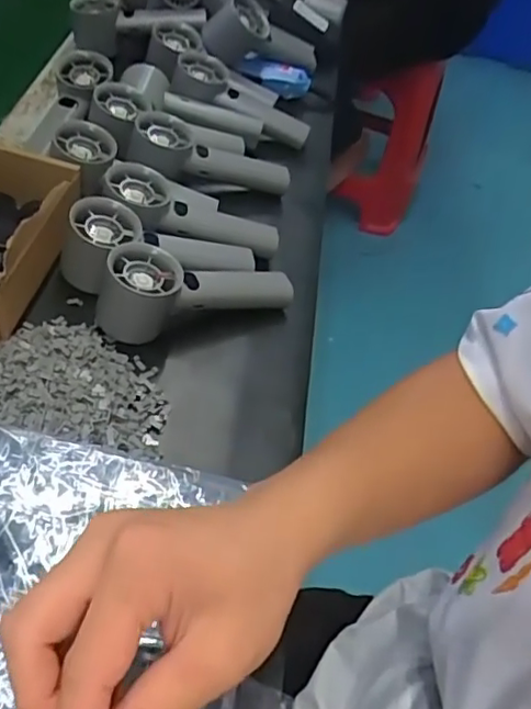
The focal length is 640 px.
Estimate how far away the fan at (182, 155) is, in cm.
61.1
